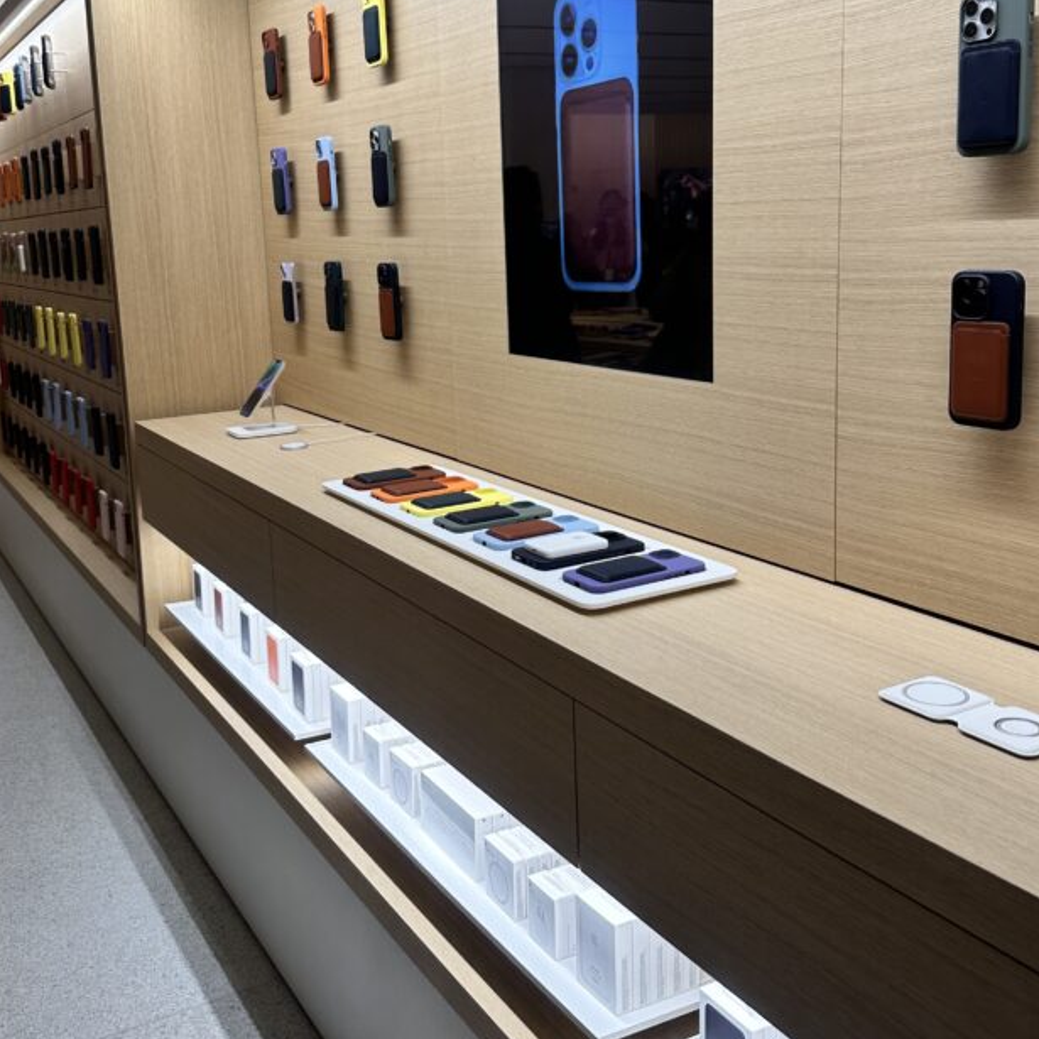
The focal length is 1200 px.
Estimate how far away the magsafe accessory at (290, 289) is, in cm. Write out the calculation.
Endpoints: (289, 261), (292, 325)
Physical span ~ 15.2 cm
Apparent span = sqrt((292 - 289)**2 + (325 - 261)**2) = 64 px
Depth = focal length * physical span / apparent span = 1200 * 15.2 / 64 = 285.0 cm
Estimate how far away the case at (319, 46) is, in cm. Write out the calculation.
Endpoints: (318, 4), (320, 87)
Physical span ~ 17.3 cm
Apparent span = sqrt((320 - 318)**2 + (87 - 4)**2) = 83 px
Depth = focal length * physical span / apparent span = 1200 * 17.3 / 83 = 250.1 cm
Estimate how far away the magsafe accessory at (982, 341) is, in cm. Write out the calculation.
Endpoints: (988, 270), (984, 429)
Physical span ~ 15.4 cm
Apparent span = sqrt((988 - 984)**2 + (429 - 270)**2) = 159 px
Depth = focal length * physical span / apparent span = 1200 * 15.4 / 159 = 116.2 cm
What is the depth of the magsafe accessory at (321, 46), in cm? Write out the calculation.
Endpoints: (318, 4), (320, 87)
Physical span ~ 17.3 cm
Apparent span = sqrt((320 - 318)**2 + (87 - 4)**2) = 83 px
Depth = focal length * physical span / apparent span = 1200 * 17.3 / 83 = 250.1 cm
